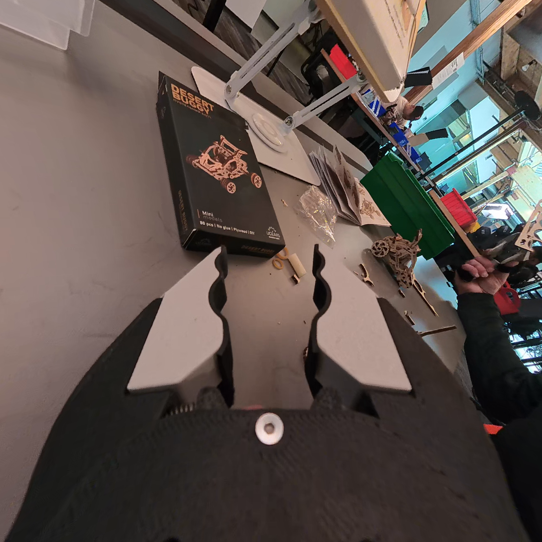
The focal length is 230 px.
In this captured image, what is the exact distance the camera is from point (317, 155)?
47.1cm

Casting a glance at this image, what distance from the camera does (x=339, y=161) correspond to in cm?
46.7

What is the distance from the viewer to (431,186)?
173.97 inches

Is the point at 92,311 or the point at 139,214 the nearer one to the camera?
the point at 92,311

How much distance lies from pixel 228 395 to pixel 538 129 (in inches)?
320.95

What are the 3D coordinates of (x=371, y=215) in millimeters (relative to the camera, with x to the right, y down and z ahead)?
(217, -120, 490)

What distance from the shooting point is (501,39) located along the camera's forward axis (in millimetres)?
4410

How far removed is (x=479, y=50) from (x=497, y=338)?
727.8 centimetres

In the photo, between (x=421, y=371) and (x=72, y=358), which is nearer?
(x=421, y=371)

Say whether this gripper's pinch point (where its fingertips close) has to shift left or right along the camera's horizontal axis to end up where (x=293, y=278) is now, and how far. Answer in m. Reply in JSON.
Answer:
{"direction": "right", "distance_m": 0.023}

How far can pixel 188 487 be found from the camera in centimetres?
4.1

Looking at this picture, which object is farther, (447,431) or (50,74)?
(50,74)

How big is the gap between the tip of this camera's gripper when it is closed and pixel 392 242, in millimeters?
372

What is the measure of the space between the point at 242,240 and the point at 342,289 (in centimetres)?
10.9

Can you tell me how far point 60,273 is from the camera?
11.6 cm

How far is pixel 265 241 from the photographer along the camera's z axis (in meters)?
0.200

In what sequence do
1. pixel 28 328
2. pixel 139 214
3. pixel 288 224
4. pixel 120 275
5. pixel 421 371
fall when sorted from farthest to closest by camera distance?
pixel 288 224, pixel 139 214, pixel 120 275, pixel 28 328, pixel 421 371

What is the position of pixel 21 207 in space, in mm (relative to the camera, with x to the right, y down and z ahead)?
(-131, -34, 119)

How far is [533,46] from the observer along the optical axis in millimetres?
3064

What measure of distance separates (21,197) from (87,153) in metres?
0.056

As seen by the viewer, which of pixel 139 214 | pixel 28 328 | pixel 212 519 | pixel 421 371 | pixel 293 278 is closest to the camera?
pixel 212 519

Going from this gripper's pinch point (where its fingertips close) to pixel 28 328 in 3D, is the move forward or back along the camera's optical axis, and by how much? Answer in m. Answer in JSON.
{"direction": "back", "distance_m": 0.052}

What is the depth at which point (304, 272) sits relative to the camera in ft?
0.798

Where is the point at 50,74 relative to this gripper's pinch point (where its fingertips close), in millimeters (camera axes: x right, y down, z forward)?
(-164, -130, 17)

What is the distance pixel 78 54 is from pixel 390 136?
3.242 m

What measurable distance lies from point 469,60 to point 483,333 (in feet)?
23.876

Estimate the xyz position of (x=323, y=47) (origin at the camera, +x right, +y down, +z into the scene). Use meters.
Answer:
(0.557, -2.392, 2.431)
